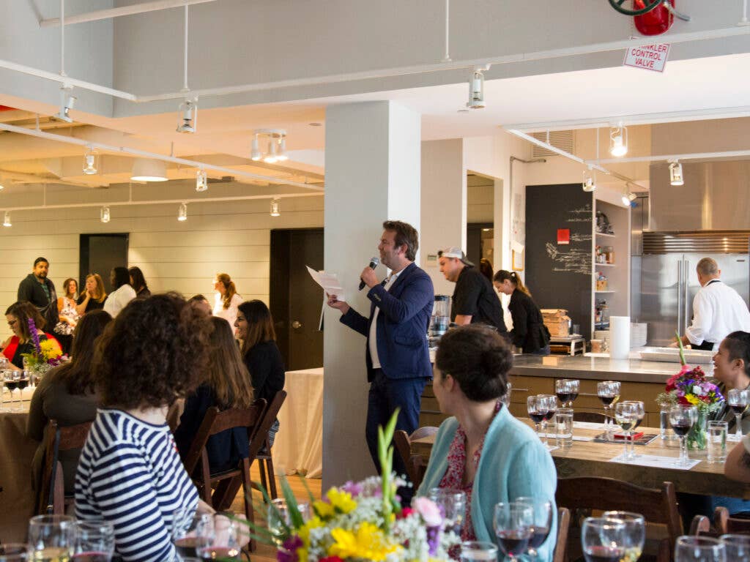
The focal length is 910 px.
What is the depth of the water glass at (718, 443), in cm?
375.8
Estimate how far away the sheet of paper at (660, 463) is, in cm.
355.9
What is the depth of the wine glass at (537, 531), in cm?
185.7
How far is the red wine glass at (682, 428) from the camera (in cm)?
360.0
